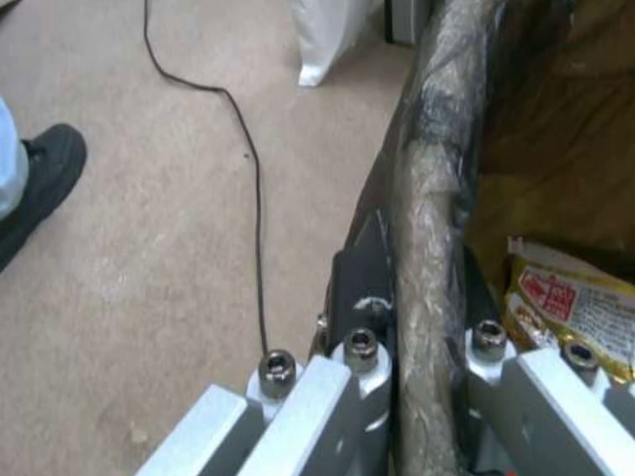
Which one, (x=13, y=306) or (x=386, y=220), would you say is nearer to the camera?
(x=386, y=220)

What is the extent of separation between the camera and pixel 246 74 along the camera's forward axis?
2.906 ft

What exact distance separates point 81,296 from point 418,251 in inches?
26.24

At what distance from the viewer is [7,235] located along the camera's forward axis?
0.706m

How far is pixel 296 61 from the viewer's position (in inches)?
34.79

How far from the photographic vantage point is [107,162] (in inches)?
31.47

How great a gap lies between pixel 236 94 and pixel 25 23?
0.707 m

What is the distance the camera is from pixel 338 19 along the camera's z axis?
2.523 ft

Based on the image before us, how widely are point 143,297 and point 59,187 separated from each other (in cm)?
27.9

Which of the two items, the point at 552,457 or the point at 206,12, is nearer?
the point at 552,457

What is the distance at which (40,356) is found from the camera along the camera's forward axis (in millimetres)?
602

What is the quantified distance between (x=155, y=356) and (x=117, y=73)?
0.597m

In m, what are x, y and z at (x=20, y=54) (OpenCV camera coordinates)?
(-0.729, -0.340, 1.056)

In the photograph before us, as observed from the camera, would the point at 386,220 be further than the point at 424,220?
Yes

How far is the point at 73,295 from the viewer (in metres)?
0.650

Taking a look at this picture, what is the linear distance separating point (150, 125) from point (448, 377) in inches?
33.56

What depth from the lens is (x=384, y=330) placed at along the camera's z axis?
105 mm

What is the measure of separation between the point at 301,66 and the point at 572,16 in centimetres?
76.0

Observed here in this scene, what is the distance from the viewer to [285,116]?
0.795m

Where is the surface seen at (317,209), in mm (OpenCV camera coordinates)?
(2, -35, 666)

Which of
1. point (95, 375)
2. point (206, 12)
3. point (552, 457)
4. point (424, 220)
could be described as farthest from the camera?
point (206, 12)

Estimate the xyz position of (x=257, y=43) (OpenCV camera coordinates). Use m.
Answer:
(-0.133, -0.330, 0.943)

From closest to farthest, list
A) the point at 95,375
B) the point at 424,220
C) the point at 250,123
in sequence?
1. the point at 424,220
2. the point at 95,375
3. the point at 250,123
